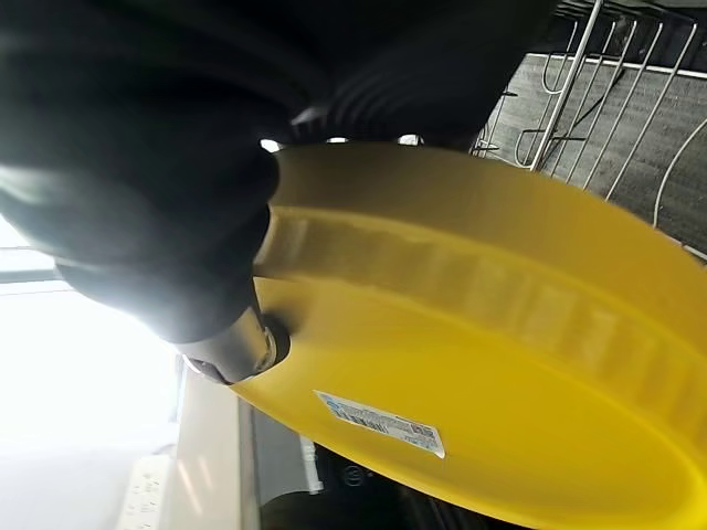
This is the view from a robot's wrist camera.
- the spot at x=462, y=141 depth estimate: 9cm.
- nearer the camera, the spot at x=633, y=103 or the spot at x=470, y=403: The spot at x=470, y=403.
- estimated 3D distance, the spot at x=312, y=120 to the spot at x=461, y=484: 18cm.
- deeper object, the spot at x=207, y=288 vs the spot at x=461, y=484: The spot at x=461, y=484.
